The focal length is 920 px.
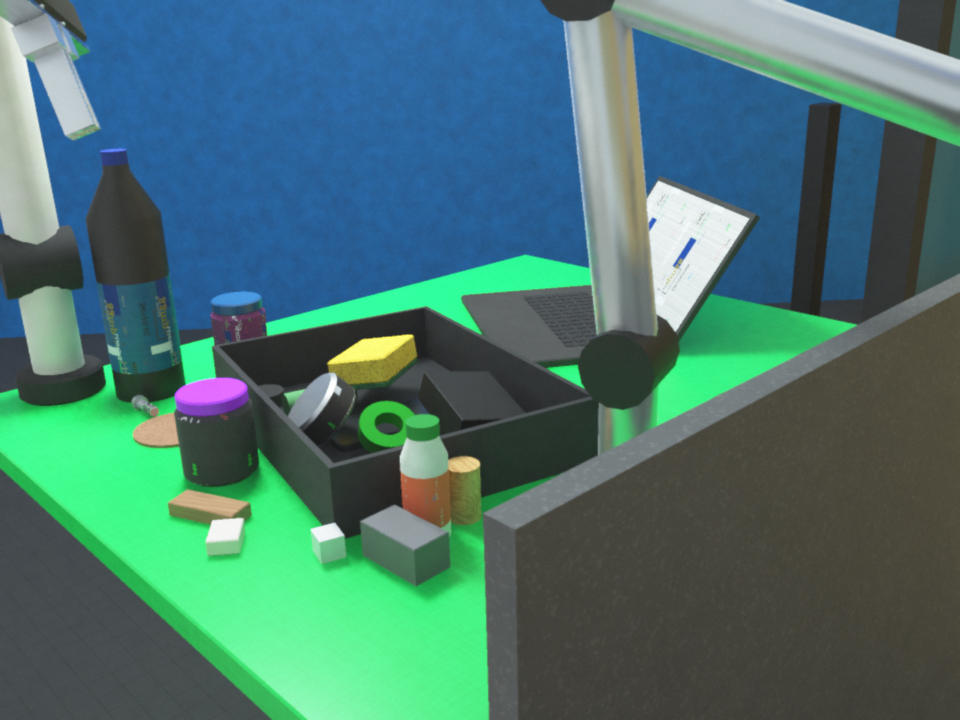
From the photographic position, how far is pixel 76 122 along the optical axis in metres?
0.673

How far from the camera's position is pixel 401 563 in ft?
2.561

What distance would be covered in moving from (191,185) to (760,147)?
2597mm

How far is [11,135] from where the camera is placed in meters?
1.094

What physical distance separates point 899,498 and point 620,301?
0.268 m

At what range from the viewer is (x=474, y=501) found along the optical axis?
34.01 inches

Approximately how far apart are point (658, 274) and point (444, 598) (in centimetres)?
78.3

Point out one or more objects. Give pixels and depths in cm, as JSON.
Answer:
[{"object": "laptop", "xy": [680, 275], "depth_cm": 134.2}, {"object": "bolt", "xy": [144, 405], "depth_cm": 113.1}]

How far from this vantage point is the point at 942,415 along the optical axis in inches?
29.44

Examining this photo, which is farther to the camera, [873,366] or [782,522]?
[873,366]

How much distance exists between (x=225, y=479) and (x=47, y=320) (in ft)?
1.282

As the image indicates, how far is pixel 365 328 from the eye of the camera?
4.069ft

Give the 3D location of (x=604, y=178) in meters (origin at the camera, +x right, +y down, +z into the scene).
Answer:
(0.101, -0.147, 0.748)

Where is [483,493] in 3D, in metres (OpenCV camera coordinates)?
(0.003, 0.133, 0.917)

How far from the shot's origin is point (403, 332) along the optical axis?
127.1cm

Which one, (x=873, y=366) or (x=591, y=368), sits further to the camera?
(x=591, y=368)

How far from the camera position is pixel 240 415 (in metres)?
0.939

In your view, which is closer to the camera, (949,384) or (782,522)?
(782,522)
